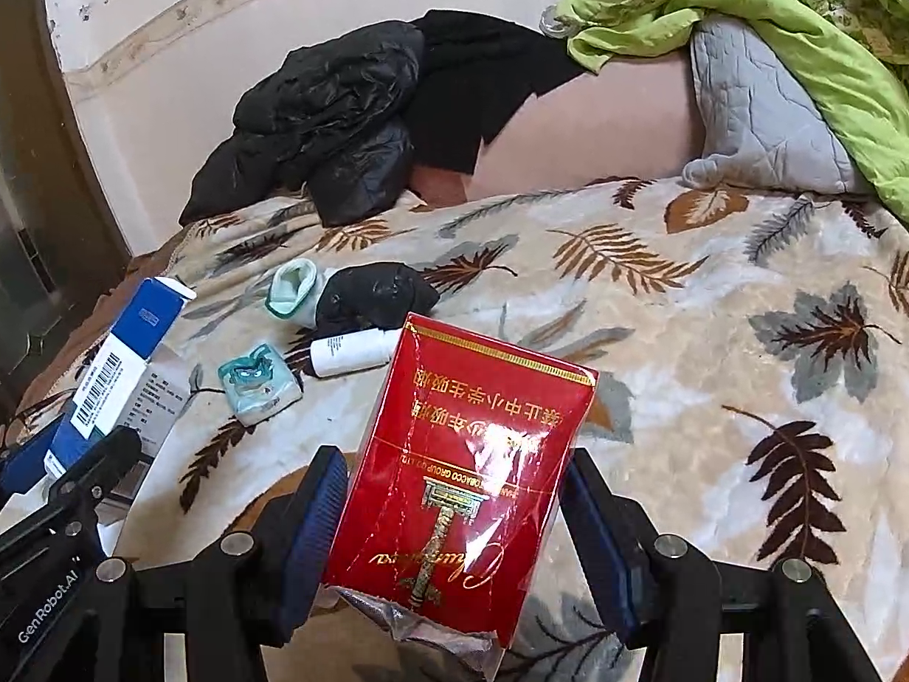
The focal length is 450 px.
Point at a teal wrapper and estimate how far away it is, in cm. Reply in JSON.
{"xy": [256, 386], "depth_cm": 33.5}
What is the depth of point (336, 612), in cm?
19.1
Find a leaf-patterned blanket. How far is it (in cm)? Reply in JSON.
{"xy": [717, 360], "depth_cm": 27.9}
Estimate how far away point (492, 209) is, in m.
0.592
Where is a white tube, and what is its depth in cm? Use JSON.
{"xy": [352, 353], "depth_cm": 34.8}
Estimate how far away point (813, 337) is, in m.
0.266
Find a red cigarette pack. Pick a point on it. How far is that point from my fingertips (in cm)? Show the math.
Where the fingertips would meet: at (453, 463), depth ≈ 12.9 cm
Red cigarette pack: at (466, 471), depth ≈ 10.9 cm
Ahead = object depth - fingertip depth = 10.9 - 12.9 = -2.0 cm
Right of the fingertips ≈ 0.3 cm
Down from the fingertips ≈ -0.4 cm
Distance = sqrt(ahead^2 + right^2 + down^2) = sqrt((-2.0)^2 + 0.3^2 + (-0.4)^2) = 2.1 cm
